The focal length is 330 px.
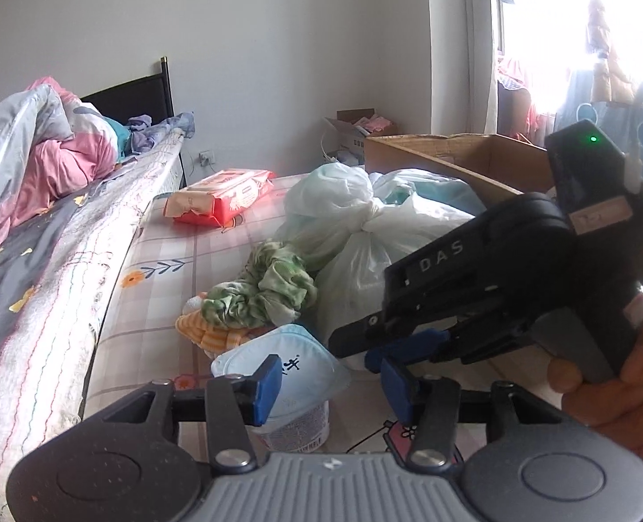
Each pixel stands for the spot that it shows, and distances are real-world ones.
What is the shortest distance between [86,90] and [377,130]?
1.754 metres

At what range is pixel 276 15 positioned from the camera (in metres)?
1.560

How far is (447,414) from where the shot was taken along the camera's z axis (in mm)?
74

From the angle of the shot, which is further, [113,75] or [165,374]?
[113,75]

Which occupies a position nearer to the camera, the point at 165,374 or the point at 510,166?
the point at 165,374

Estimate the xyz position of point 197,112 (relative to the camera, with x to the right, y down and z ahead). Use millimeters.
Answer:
(-728, -880, 1701)

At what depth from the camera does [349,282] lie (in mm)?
232

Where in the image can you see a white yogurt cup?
(291, 397)

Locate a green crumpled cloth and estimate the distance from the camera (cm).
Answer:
[266,293], 22.6 cm

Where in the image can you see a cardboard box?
(461, 160)

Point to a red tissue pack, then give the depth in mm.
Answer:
(222, 197), 480 mm

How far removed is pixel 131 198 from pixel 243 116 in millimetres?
1477

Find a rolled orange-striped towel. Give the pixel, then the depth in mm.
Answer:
(213, 333), 236 mm

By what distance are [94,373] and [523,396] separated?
312 millimetres

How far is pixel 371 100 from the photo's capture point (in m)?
2.009

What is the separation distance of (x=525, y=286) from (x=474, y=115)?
1.847 m

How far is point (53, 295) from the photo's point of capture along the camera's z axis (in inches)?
9.24

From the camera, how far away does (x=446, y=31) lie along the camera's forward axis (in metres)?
1.359

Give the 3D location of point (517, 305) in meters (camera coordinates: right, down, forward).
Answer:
(0.093, 0.020, 0.137)

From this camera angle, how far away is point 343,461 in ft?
0.189

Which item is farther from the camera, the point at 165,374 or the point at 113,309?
the point at 113,309

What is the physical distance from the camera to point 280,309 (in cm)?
22.1
